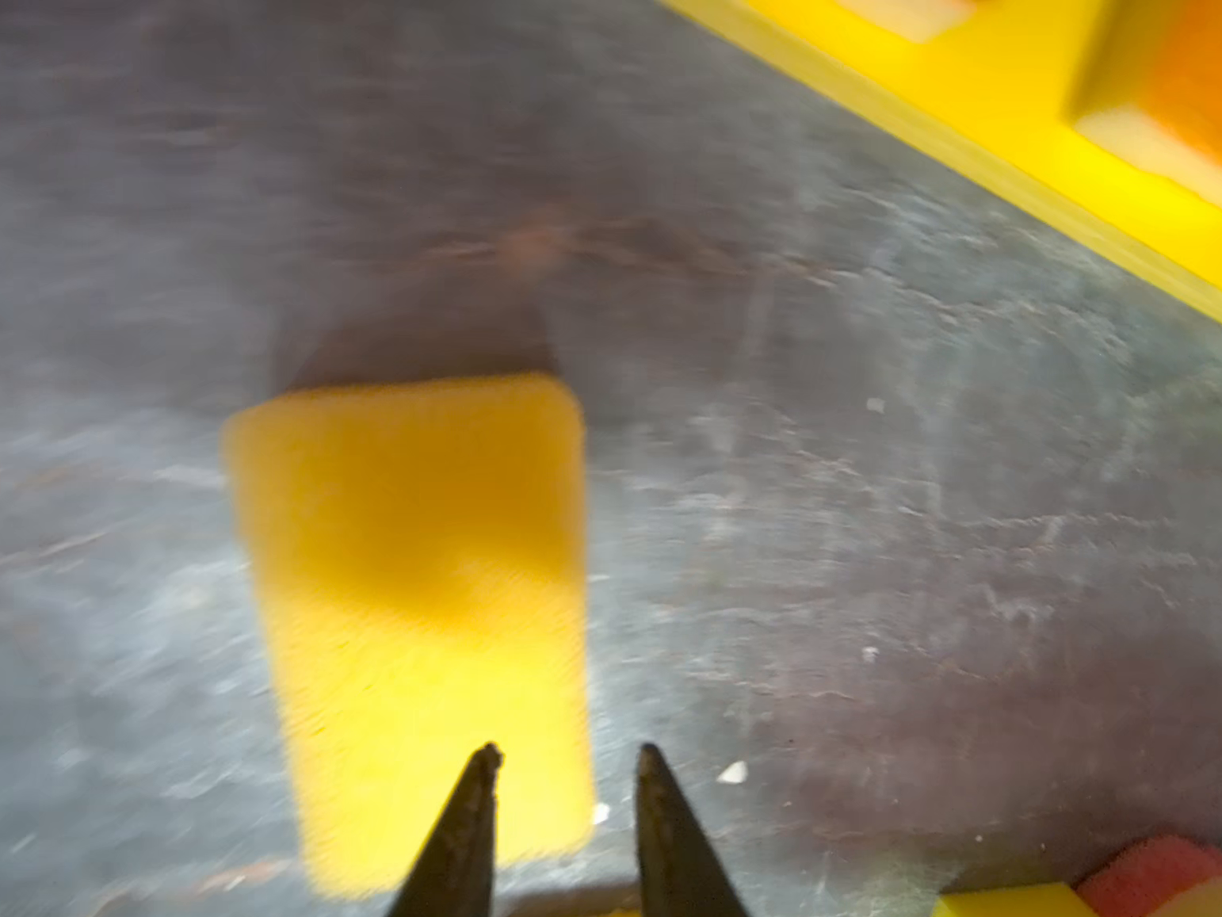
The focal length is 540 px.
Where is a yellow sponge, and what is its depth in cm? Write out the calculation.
Pixel: (419, 577)
Opposite edges: (269, 656), (584, 597)
Span in pixels = sqrt((584 - 269)**2 + (656 - 597)**2) = 320 px
True span ~ 6.8 cm
Depth = focal length * true span / span in pixels = 540 * 6.8 / 320 = 11.5 cm
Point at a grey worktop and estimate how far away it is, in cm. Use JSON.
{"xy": [964, 536], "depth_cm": 17.7}
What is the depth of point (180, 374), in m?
0.119
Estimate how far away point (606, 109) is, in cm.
12.3
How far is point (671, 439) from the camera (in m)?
0.147
